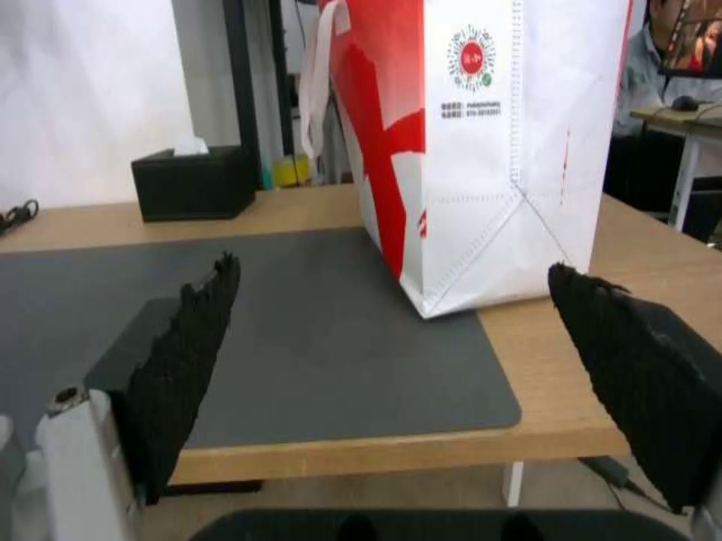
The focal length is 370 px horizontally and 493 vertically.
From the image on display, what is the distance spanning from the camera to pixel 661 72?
1395 millimetres

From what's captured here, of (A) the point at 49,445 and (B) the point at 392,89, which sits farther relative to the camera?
(B) the point at 392,89

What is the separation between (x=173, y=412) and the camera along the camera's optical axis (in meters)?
0.09

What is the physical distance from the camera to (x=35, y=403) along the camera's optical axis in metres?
0.35

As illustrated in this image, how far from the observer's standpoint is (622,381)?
95 mm

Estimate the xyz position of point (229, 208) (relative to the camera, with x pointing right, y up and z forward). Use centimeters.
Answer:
(-25.7, 8.5, 72.5)

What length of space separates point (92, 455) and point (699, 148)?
1.67 meters

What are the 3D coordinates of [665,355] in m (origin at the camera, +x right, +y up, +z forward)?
(0.070, -0.015, 0.082)

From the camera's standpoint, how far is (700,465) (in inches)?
2.98

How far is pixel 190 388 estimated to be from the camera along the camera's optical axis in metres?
0.09

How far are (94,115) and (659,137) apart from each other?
2366mm

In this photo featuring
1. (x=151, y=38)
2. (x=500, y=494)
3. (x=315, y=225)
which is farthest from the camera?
(x=500, y=494)

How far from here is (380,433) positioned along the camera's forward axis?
295mm

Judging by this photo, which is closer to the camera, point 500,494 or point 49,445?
point 49,445

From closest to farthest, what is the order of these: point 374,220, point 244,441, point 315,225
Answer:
point 244,441 → point 374,220 → point 315,225

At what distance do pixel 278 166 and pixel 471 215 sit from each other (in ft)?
2.84

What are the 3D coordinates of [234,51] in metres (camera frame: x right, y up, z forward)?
(-0.321, 0.413, 0.942)

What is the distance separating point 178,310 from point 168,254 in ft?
1.93

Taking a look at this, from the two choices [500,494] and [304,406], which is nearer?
[304,406]

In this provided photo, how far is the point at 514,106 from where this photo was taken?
0.35m

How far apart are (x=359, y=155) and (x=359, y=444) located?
0.24 m

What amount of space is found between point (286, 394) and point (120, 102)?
80.4 cm

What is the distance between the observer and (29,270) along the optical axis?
0.60 m
